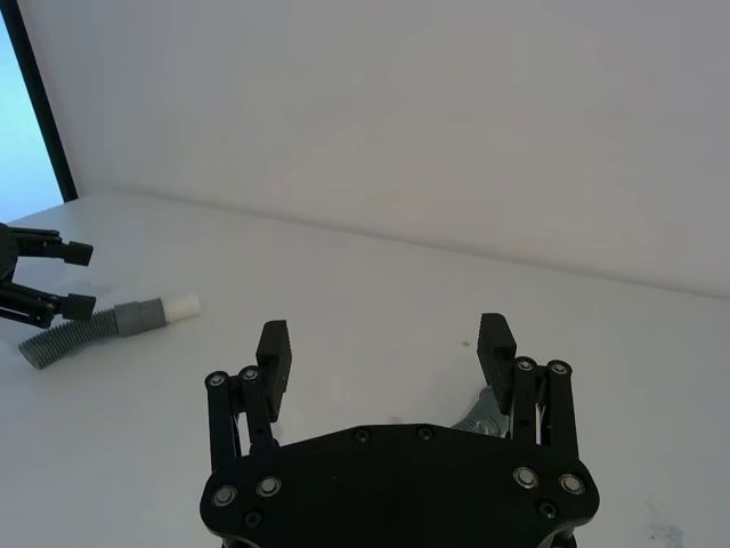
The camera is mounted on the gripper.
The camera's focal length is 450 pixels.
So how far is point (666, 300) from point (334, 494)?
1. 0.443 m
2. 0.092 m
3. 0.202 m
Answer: 1.
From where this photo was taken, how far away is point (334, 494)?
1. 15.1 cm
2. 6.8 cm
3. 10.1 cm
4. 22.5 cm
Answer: 3.
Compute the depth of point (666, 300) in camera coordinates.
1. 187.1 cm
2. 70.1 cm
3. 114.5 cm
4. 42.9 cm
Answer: 4.
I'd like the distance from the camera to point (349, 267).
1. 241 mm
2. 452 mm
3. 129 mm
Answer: 2.
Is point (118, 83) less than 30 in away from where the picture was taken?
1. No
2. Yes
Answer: 2.
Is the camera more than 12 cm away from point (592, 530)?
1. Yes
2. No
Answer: 1.
